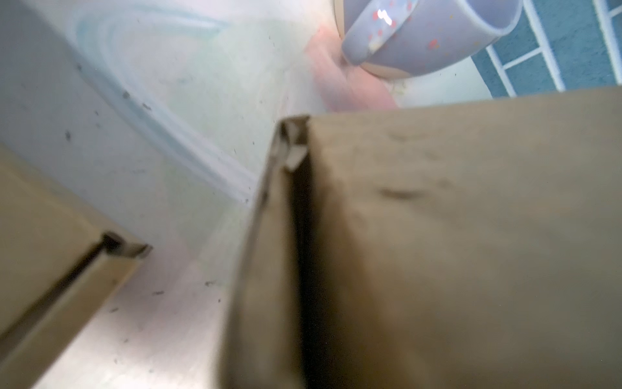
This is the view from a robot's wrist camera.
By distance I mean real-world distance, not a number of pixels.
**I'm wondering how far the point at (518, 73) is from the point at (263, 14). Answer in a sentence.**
From the point at (263, 14) to the point at (518, 73) it is 34.4 centimetres.

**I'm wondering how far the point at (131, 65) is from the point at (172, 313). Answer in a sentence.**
From the point at (172, 313) to the point at (131, 65) it is 11.5 centimetres.

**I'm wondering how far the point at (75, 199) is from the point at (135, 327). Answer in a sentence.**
From the point at (135, 327) to the point at (75, 199) it is 5.9 centimetres.

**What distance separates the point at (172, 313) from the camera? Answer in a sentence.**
The point at (172, 313) appears at a camera distance of 10.8 centimetres.

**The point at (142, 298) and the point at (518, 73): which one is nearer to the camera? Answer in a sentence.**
Comparing the point at (142, 298) with the point at (518, 73), the nearer to the camera is the point at (142, 298).

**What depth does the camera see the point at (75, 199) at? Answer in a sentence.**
The estimated depth of the point at (75, 199) from the camera is 9.4 centimetres.

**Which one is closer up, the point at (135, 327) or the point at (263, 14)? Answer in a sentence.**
Looking at the point at (135, 327) and the point at (263, 14), what sits nearer the lens is the point at (135, 327).

